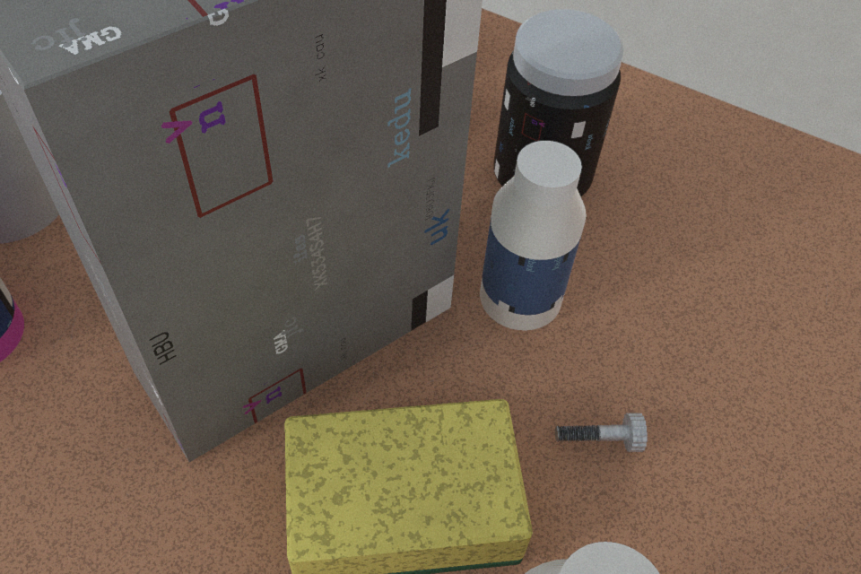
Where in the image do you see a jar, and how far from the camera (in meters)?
(559, 89), 0.447 meters

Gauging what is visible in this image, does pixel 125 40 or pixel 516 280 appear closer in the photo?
pixel 125 40

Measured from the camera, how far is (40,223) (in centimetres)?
49.5

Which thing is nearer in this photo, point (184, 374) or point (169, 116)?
point (169, 116)

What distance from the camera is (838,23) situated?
2082 millimetres

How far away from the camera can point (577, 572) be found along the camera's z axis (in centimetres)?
22.9

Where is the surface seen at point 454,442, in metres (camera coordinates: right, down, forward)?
(0.011, 0.071, 0.388)

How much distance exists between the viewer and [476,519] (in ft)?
1.206

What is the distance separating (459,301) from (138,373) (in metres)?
0.174

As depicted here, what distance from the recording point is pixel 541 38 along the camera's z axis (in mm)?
456

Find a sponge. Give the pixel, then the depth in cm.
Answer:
(404, 491), 37.4 cm

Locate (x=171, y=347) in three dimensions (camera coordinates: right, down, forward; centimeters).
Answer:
(-10.4, 2.4, 34.4)

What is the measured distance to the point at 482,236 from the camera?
0.508m

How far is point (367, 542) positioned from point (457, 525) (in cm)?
3.9

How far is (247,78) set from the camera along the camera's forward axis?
0.272m

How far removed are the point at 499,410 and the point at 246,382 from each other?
0.118 m

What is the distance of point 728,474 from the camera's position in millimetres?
424

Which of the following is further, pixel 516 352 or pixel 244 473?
pixel 516 352

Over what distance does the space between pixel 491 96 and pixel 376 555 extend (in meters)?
0.334
